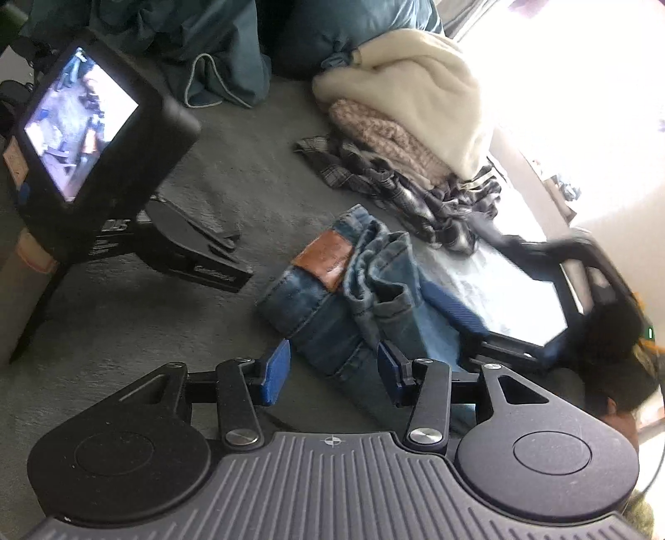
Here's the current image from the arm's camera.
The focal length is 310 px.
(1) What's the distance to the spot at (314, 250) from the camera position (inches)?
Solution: Close to 8.9 inches.
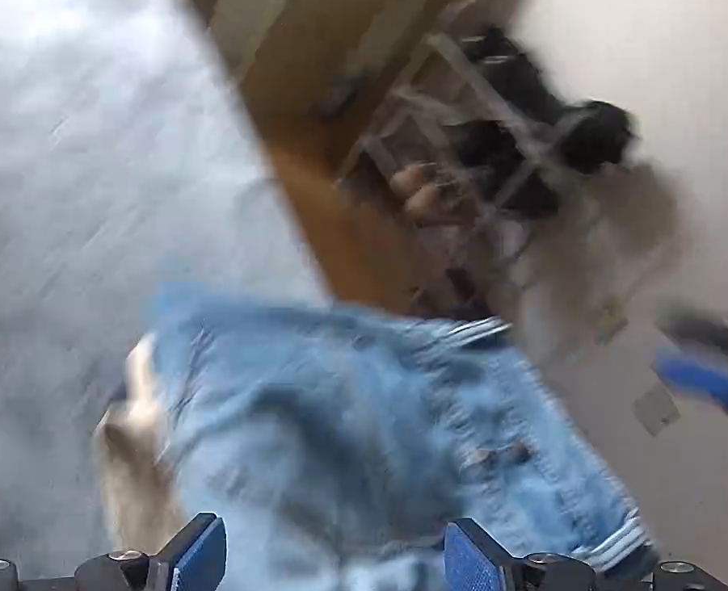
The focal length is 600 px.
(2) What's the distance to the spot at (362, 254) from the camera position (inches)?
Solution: Close to 62.7 inches.
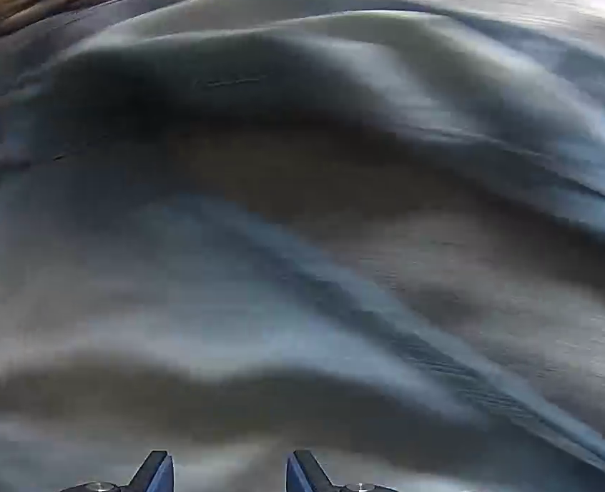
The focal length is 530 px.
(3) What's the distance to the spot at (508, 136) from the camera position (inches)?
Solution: Close to 11.3 inches.
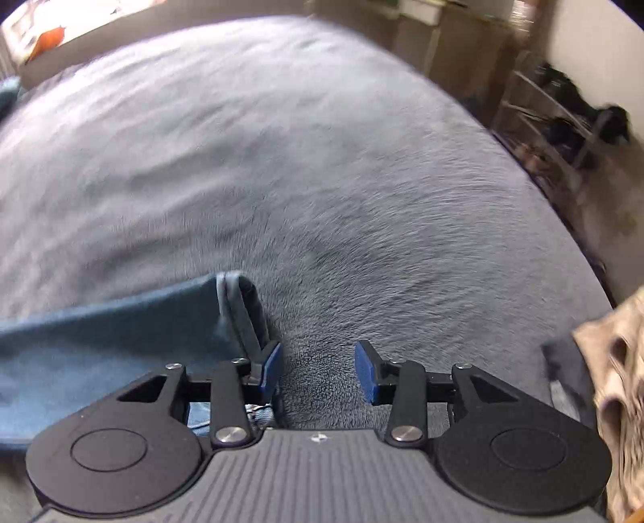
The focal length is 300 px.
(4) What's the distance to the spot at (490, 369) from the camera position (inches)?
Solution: Close to 7.9 inches.
